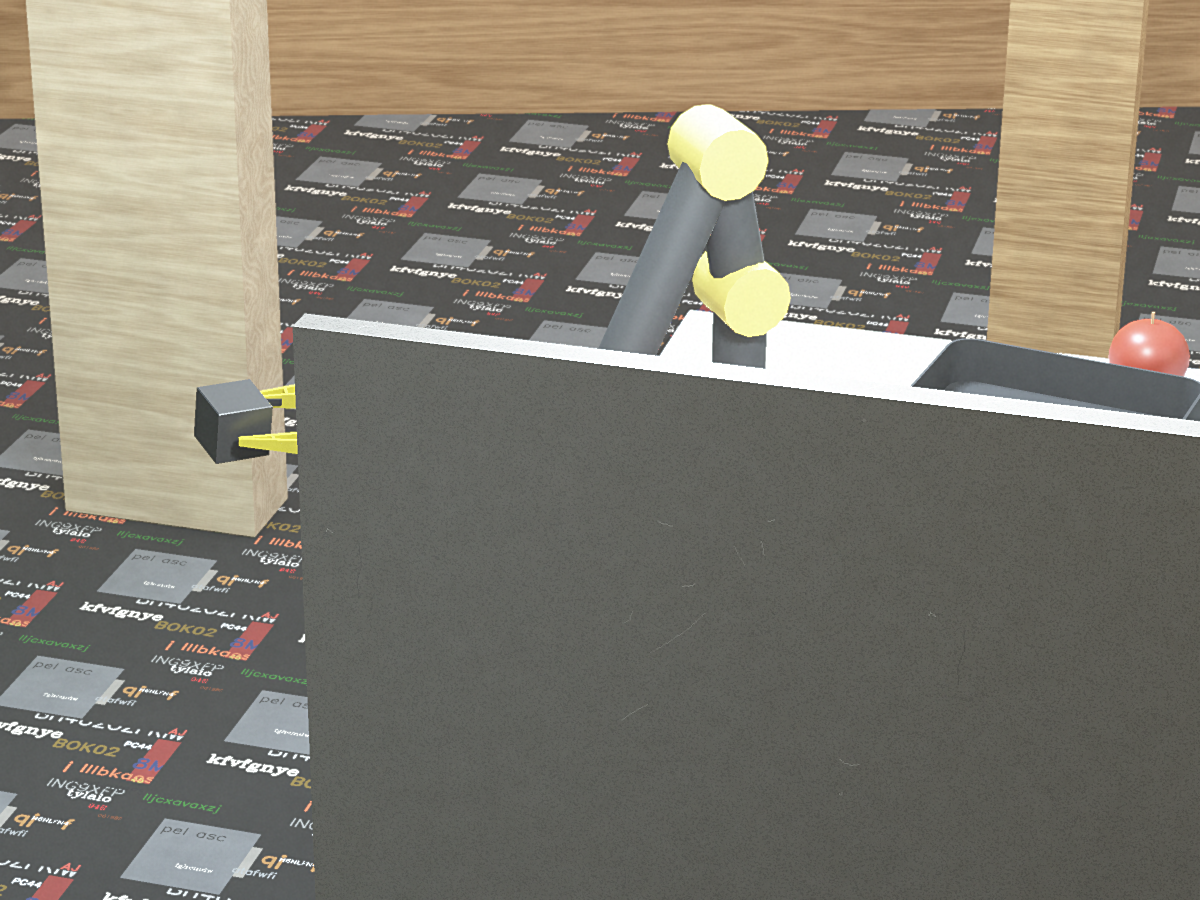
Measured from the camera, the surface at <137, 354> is 4.0m away.
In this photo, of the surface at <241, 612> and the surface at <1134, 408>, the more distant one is the surface at <241, 612>.
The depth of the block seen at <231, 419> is 2.2m.
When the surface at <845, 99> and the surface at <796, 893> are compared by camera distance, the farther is the surface at <845, 99>.
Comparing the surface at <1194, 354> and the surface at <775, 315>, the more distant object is the surface at <1194, 354>.
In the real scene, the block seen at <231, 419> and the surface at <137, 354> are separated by 1.8m, point to point.
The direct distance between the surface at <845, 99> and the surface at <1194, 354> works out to 1.2m.
